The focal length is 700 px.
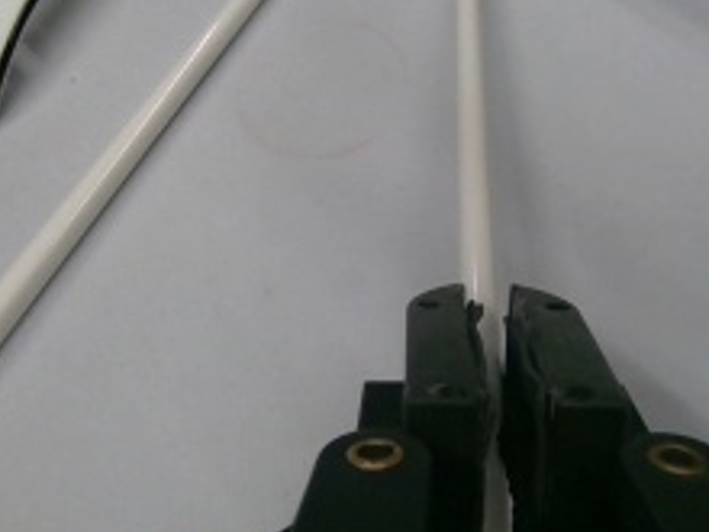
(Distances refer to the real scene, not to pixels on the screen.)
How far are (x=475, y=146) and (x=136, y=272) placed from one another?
7.5cm

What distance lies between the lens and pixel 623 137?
0.145 meters

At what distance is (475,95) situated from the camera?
0.155 m

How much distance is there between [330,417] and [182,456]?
2.8cm

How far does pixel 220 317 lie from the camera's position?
140 millimetres

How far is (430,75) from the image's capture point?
159 mm

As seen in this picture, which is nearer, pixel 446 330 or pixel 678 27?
pixel 446 330

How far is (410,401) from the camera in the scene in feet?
0.231

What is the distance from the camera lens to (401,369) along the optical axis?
0.130 metres

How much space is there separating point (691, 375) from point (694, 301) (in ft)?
0.049

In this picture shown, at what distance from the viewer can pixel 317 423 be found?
0.422 ft

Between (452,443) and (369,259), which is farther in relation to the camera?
(369,259)

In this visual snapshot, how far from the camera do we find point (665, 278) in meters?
0.131

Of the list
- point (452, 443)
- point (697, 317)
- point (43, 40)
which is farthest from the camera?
point (43, 40)

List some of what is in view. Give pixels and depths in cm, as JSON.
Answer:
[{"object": "thin white chopstick", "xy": [472, 146], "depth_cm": 14.9}]

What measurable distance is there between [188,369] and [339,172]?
51 millimetres

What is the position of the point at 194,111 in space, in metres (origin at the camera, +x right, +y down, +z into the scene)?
(-0.036, -0.035, 0.164)

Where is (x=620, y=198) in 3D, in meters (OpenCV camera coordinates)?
(0.054, -0.014, 0.139)
